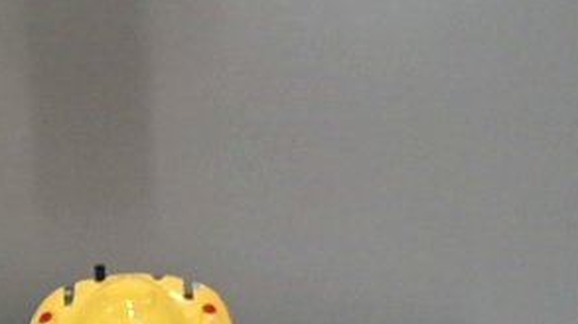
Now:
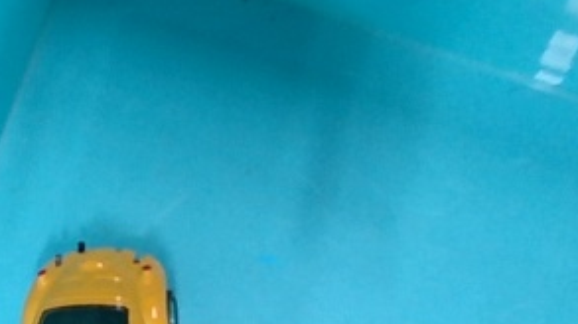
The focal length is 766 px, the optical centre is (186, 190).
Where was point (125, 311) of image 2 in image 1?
moved
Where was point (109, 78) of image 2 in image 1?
out of view
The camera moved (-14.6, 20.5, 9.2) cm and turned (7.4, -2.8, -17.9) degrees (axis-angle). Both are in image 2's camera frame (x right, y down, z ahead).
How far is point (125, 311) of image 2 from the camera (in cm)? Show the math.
In image 1: it moved, so can't triangulate
Depth by eye ≈ 21.6 cm
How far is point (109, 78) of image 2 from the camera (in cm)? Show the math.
In image 1: out of view, so can't triangulate
Depth by eye ≈ 25.2 cm
